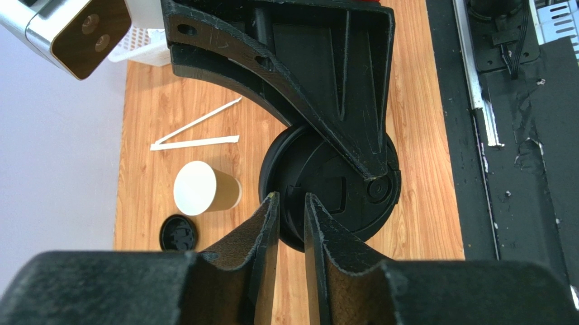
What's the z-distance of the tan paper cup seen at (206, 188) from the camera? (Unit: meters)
approx. 0.464 m
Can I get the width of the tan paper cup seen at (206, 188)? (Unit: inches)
approx. 4.3 in
